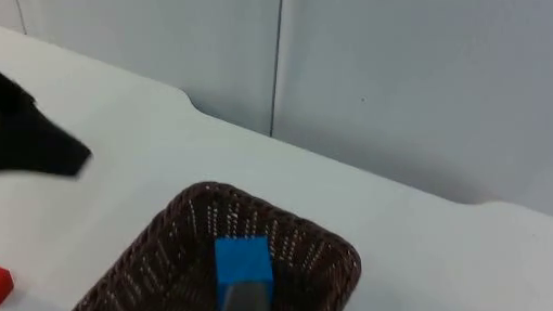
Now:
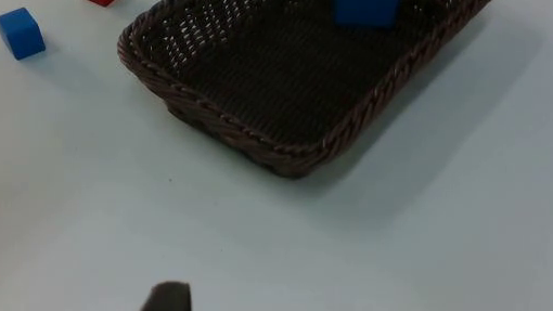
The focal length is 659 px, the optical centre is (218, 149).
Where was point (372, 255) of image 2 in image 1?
out of view
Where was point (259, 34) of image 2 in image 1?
out of view
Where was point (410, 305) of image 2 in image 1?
out of view
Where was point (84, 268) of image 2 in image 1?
out of view
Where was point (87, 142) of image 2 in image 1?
out of view
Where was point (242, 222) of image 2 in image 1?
out of view
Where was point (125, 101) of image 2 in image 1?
out of view
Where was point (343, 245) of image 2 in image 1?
out of view
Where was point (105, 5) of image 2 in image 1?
out of view
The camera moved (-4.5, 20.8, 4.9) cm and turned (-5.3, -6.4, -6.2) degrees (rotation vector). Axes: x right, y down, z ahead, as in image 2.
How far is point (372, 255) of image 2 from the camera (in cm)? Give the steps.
Match in image 1: out of view, so can't triangulate
Depth by eye ≈ 44.8 cm
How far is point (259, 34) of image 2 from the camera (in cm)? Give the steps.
Match in image 1: out of view, so can't triangulate
Depth by eye ≈ 58.4 cm
